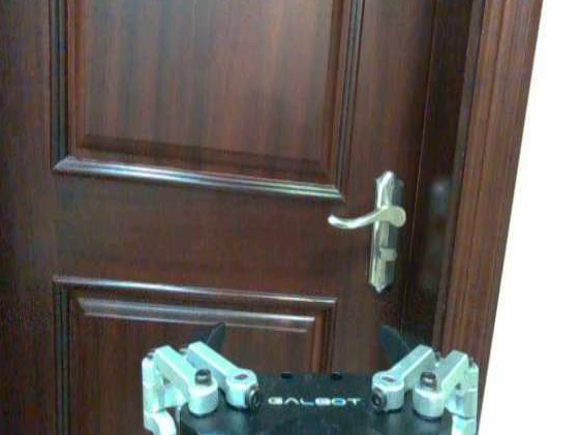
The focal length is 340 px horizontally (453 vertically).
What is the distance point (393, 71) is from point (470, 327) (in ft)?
0.846

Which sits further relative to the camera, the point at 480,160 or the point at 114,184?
the point at 114,184

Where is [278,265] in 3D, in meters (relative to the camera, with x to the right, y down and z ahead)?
(-0.016, 0.049, 0.465)

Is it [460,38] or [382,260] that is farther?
[382,260]

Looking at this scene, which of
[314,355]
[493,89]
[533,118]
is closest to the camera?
[493,89]

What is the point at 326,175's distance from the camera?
0.458 meters

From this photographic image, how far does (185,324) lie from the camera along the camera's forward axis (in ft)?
1.526

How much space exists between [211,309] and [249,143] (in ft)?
0.589

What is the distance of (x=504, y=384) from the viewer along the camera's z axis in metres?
0.432

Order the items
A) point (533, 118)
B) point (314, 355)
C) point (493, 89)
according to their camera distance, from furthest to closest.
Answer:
point (314, 355)
point (533, 118)
point (493, 89)

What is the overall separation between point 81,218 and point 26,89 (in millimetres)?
133

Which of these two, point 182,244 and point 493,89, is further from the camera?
point 182,244

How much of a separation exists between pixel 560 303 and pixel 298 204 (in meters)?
0.345

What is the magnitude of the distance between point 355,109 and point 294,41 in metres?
0.103

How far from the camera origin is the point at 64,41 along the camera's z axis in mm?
411

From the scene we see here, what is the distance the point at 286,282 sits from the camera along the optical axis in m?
0.468

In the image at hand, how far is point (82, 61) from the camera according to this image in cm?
41.6

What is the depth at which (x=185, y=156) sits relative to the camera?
1.443 ft

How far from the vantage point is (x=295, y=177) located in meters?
0.455

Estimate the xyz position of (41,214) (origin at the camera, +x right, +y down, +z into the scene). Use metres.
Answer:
(-0.323, -0.003, 0.431)

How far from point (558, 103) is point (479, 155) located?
0.120m

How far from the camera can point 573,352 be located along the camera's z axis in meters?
0.433

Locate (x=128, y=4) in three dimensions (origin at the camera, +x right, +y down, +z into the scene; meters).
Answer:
(-0.199, -0.197, 0.414)
